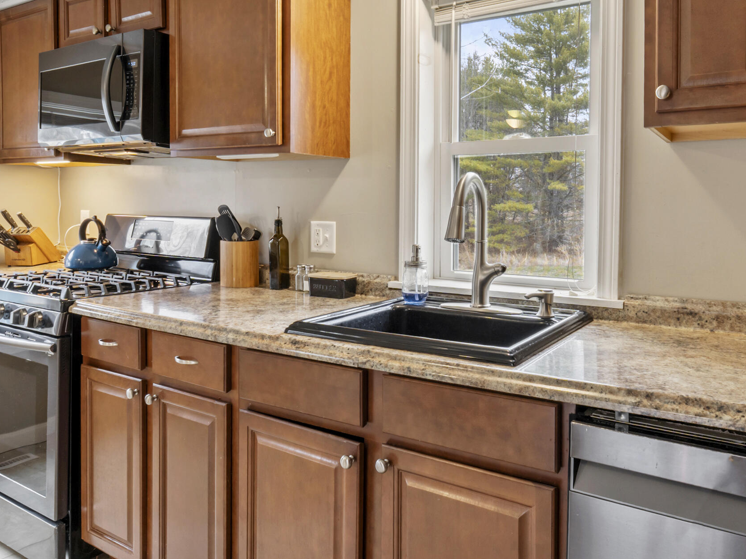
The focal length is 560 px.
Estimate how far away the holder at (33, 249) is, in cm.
283.8
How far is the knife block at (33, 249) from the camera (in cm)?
283.8
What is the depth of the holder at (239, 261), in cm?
224.5
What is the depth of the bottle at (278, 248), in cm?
218.2
